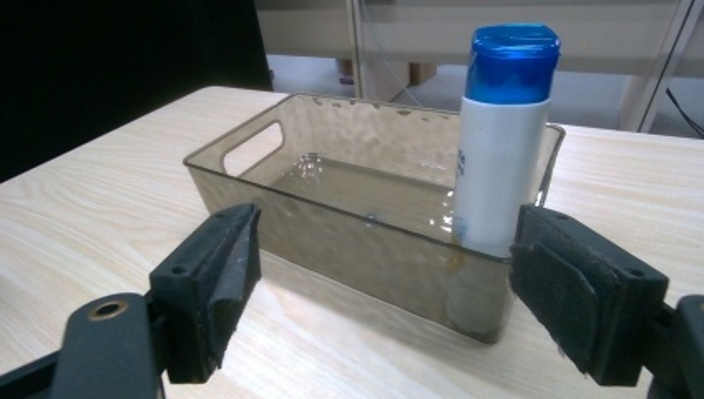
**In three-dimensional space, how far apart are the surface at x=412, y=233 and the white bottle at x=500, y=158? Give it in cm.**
Best guess: 6 centimeters.

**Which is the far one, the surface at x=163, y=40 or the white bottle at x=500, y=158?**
The surface at x=163, y=40, by depth.

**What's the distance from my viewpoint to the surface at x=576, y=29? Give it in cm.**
I'd estimate 126 centimeters.

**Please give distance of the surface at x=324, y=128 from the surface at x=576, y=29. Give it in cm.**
Just about 130 centimeters.

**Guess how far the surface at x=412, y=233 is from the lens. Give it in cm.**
Looks like 20 centimeters.

